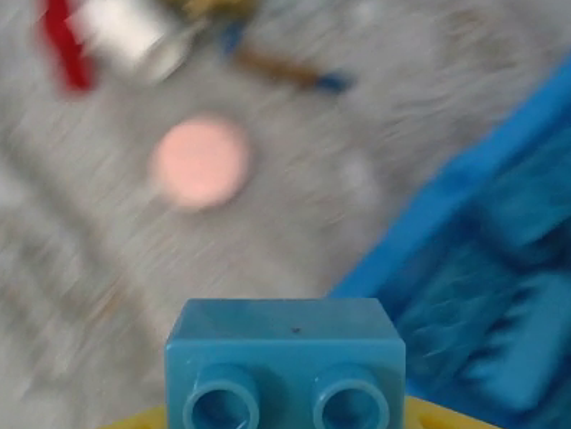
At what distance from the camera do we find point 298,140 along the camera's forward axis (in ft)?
1.037

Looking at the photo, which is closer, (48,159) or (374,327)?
(374,327)

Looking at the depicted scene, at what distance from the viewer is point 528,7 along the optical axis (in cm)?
35.2

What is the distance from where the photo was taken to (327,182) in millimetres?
309

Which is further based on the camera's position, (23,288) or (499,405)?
(23,288)

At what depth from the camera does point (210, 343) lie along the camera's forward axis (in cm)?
7.1

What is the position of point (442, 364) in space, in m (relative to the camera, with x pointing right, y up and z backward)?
(0.072, -0.069, -0.257)

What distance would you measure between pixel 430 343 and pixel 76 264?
0.181 metres

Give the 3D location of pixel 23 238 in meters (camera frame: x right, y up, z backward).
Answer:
(-0.138, -0.013, -0.291)

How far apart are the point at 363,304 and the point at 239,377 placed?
1.02 inches

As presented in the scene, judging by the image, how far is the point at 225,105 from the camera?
0.321 metres

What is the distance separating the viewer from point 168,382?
71mm

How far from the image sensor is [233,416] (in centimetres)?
7.2

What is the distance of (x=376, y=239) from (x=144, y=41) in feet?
0.521

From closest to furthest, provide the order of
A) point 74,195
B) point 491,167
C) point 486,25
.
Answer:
point 491,167 < point 74,195 < point 486,25

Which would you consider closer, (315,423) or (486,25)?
(315,423)

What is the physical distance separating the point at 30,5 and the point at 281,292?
231 millimetres

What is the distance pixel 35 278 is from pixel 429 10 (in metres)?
0.276

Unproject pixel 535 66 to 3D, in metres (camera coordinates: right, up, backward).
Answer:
(0.150, 0.089, -0.339)

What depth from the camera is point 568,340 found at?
0.843 feet

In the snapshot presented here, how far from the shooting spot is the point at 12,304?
280 mm

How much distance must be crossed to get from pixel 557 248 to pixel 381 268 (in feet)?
0.426

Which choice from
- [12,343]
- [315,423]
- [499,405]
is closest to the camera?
[315,423]
